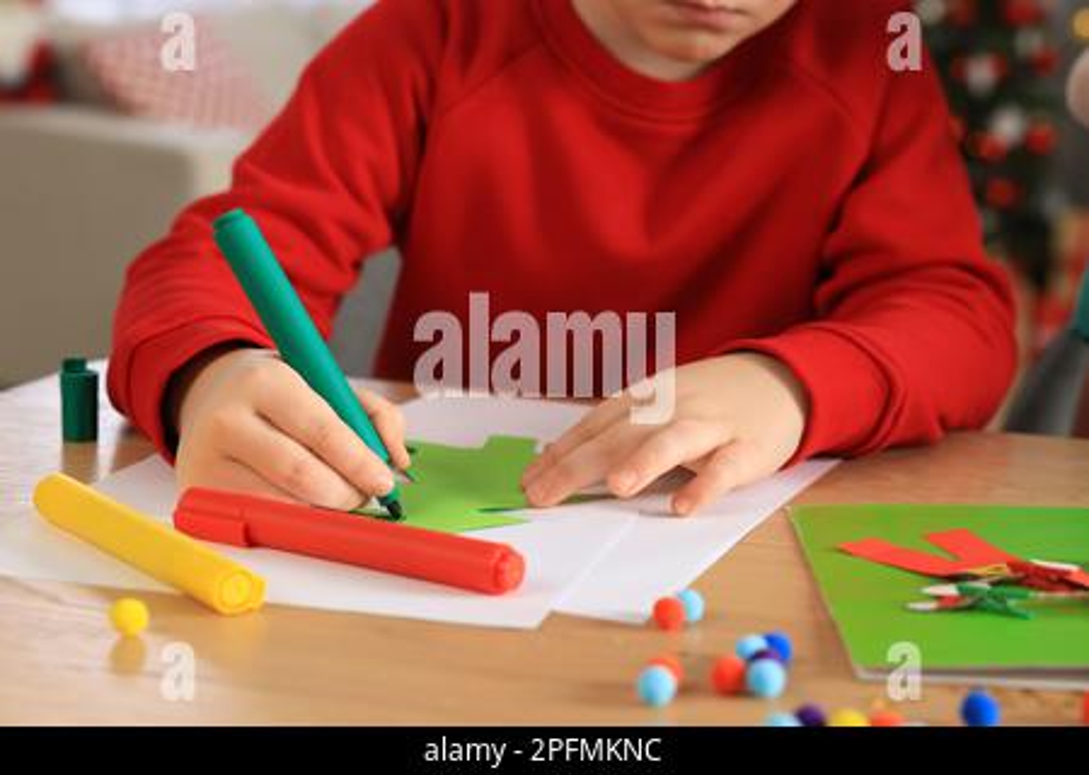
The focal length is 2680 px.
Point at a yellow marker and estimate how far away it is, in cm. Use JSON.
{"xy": [148, 546], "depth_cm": 103.6}
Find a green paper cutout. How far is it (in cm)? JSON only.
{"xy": [465, 485], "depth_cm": 115.5}
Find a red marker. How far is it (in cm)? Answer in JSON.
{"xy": [349, 541], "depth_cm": 104.7}
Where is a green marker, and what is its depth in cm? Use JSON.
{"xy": [296, 330], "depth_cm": 112.5}
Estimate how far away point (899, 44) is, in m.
1.462
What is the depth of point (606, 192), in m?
1.481
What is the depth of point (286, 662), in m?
0.953
